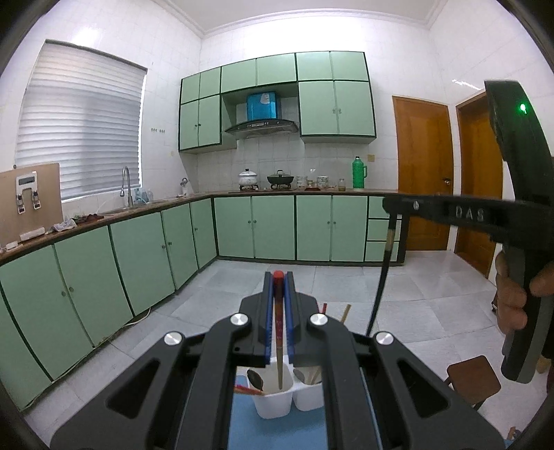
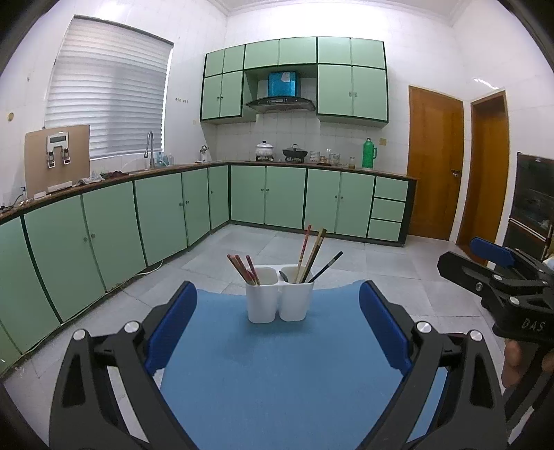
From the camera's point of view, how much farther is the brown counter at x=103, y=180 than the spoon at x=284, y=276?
By about 0.53 meters.
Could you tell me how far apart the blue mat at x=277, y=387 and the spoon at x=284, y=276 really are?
Looks like 0.23 meters.
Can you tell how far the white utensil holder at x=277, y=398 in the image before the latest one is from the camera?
0.24 meters or so.
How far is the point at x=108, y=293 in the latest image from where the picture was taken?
Around 1.08 meters.
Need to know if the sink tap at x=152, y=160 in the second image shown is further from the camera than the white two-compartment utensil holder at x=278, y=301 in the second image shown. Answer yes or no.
Yes
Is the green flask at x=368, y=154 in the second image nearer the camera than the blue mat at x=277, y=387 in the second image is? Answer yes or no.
No
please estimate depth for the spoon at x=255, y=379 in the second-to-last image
Somewhere near 0.28 meters.
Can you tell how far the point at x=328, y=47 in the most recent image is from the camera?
Close to 1.69 meters.
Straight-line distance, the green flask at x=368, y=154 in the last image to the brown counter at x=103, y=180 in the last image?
About 2.28 meters.
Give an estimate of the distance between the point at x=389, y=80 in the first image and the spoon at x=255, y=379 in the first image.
roughly 3.07 meters
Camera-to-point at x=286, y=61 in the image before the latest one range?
It's about 1.80 meters away.
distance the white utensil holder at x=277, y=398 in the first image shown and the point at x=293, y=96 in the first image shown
Best guess: 2.78 meters.
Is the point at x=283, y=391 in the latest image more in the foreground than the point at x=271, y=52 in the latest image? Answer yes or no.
Yes
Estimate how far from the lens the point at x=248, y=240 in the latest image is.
The point at x=248, y=240 in the latest image sits about 2.14 meters away.
